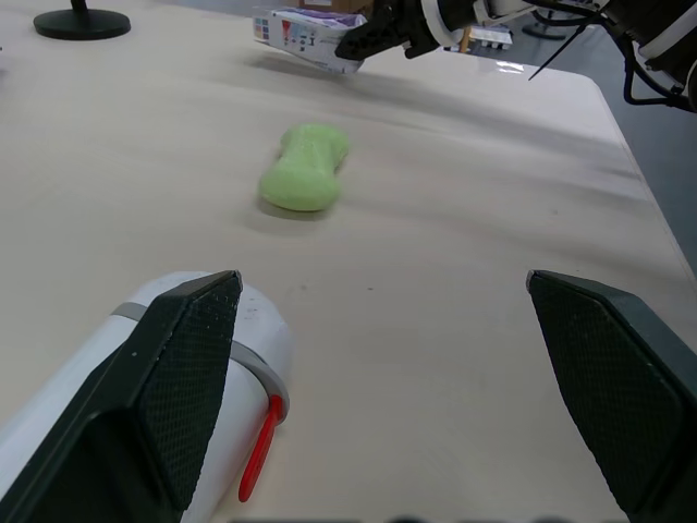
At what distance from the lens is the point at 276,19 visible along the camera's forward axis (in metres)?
0.427

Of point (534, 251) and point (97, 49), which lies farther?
point (97, 49)

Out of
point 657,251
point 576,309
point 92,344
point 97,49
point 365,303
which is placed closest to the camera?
point 576,309

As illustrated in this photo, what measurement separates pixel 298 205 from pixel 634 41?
29.3 cm

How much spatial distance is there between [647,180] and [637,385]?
34.2 centimetres

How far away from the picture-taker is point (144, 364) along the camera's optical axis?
0.062 meters

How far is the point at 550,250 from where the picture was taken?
250 millimetres

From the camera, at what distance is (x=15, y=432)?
0.356 feet

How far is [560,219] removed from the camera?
0.278m

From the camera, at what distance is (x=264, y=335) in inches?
5.71

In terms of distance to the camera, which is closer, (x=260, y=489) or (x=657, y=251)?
(x=260, y=489)

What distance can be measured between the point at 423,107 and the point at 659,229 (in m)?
0.221

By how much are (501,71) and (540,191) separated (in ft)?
0.940

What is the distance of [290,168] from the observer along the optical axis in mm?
254

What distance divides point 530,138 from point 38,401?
38.5 centimetres

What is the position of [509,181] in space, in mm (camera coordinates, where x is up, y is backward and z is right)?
(58, -311, 114)

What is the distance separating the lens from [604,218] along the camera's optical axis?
28.6 centimetres

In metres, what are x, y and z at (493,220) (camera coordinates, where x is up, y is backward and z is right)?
(0.025, -0.268, 0.089)

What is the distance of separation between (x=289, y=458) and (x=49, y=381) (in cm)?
7.7

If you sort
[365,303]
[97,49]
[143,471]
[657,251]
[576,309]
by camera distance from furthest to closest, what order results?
1. [97,49]
2. [657,251]
3. [365,303]
4. [576,309]
5. [143,471]

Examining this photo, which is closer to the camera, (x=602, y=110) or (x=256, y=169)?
(x=256, y=169)

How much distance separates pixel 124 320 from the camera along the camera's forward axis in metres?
0.139

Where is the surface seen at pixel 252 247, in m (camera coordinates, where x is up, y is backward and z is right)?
(0.007, -0.224, -0.052)
